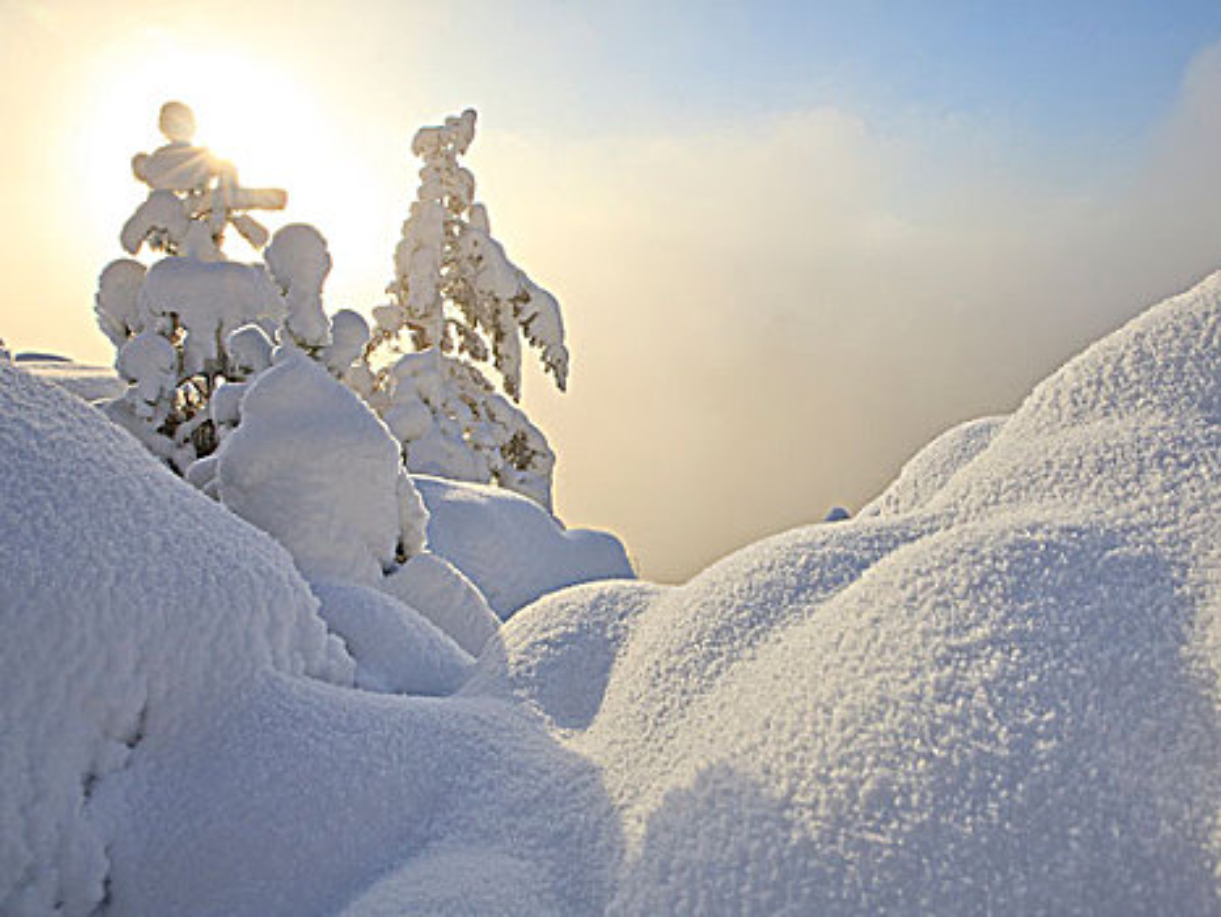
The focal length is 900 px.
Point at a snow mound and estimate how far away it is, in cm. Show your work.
Position in the image: (320, 475)
Opposite edges: (252, 383), (389, 569)
Span in the image = sqrt((389 - 252)^2 + (569 - 383)^2) = 231 px
Real span ≈ 120.0 cm
Depth = focal length * real span / span in the image = 900 * 120.0 / 231 = 467.5 cm
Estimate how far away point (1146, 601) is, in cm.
232.9
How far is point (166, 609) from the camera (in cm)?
266.2
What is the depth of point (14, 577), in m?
2.49
